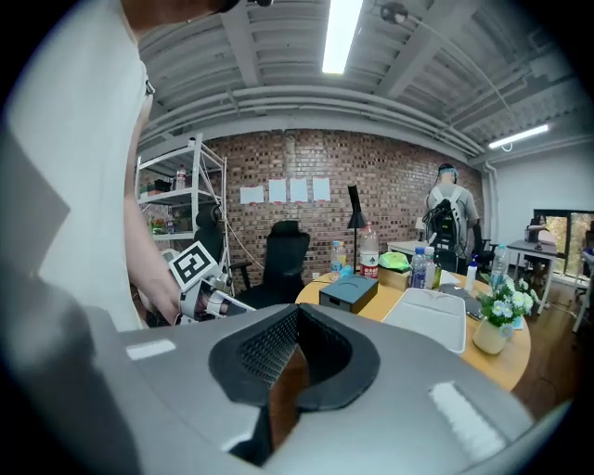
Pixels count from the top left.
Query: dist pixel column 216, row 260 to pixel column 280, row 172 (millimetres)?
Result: 1321
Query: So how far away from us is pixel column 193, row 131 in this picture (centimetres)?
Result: 152.7
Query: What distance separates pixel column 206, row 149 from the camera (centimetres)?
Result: 115.9
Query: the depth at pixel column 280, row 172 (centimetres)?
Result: 166.3
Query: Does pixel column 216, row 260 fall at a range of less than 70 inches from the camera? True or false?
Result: True.
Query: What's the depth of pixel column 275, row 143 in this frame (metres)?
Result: 1.621
